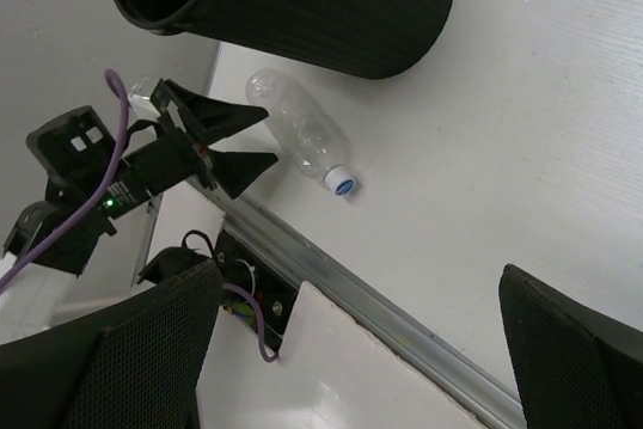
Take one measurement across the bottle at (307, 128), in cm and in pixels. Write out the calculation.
Actual size ~ 6.9 cm
Opposite edges: (283, 148), (324, 115)
Size in the image = sqrt((324 - 283)**2 + (148 - 115)**2) = 53 px
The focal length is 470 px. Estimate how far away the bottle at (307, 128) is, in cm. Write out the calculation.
Distance = focal length * actual size / size in the image = 470 * 6.9 / 53 = 61.2 cm
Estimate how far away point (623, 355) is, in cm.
7.8
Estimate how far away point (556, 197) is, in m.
0.431
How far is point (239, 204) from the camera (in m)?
0.735
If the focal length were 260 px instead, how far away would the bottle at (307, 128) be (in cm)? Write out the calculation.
Distance = focal length * actual size / size in the image = 260 * 6.9 / 53 = 33.8 cm
